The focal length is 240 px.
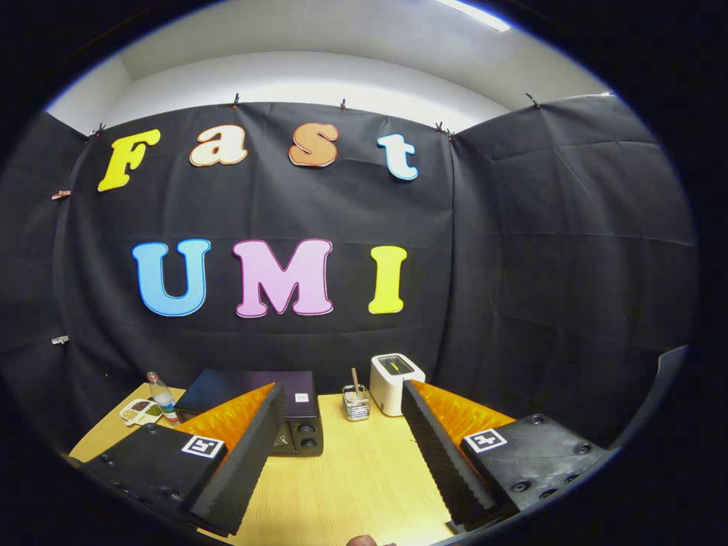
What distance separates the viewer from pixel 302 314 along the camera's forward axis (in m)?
0.883

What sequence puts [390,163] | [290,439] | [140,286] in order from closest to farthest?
[290,439]
[140,286]
[390,163]

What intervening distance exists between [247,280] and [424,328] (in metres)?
0.785

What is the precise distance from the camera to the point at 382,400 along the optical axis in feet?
2.308

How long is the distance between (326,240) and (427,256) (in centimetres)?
44.9

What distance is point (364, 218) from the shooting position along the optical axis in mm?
944

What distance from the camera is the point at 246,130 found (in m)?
0.744

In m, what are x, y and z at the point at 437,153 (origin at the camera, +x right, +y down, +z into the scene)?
(0.390, -0.695, 1.064)

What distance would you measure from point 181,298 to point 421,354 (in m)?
1.063

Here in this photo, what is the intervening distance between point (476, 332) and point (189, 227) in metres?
1.328

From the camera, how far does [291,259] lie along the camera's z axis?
0.858 m

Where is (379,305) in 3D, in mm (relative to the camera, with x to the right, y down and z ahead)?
(64, 150, 986)

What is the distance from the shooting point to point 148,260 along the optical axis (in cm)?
65.5

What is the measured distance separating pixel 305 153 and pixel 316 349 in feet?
2.923

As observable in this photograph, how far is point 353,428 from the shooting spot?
610mm

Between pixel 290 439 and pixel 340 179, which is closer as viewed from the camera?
pixel 290 439

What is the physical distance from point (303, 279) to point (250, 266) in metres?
0.204

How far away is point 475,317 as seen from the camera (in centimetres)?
105.0

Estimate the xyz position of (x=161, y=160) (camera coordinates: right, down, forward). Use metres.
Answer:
(-0.814, -0.546, 0.626)

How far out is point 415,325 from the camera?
1.049m

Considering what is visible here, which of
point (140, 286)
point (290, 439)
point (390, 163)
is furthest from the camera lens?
point (390, 163)

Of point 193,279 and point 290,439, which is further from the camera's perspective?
point 193,279
